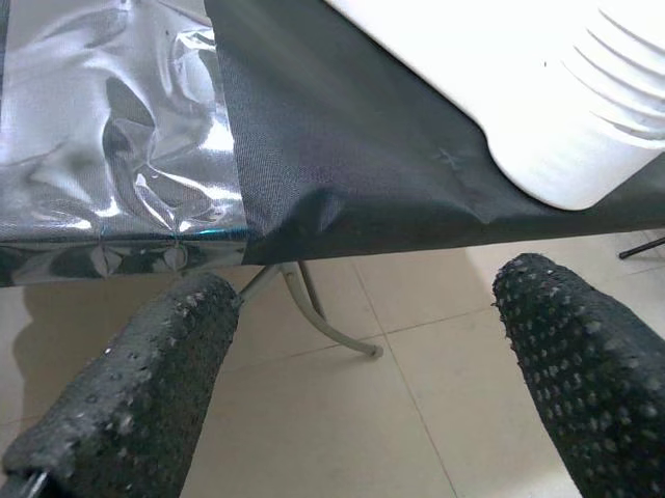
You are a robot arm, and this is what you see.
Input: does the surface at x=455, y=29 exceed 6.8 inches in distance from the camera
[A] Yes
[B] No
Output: [A] Yes
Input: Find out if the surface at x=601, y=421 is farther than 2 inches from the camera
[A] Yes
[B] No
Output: [A] Yes
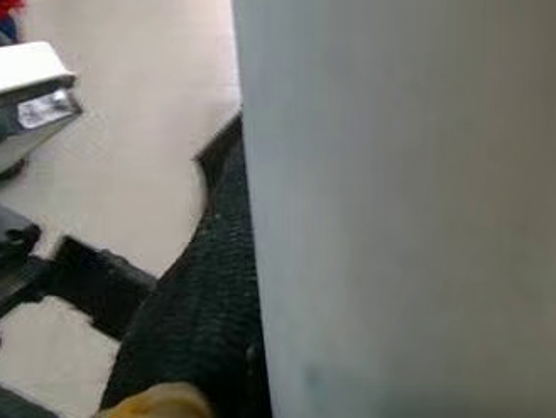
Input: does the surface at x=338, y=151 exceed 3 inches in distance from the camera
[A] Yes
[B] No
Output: [B] No
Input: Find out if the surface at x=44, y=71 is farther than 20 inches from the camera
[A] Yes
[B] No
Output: [B] No
